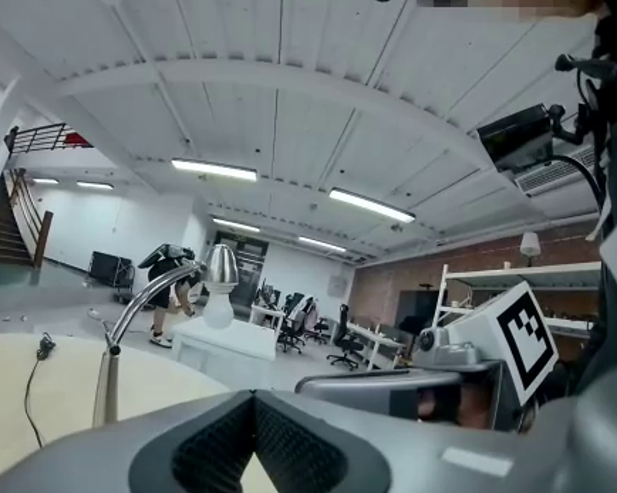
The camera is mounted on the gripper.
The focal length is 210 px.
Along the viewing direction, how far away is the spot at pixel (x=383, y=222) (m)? Depth: 4.25 m.
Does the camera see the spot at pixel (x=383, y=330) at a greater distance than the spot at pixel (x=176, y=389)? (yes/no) yes
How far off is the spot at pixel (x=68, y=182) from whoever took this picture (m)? Its depth is about 3.42 m.
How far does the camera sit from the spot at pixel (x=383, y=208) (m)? Approximately 2.95 m.
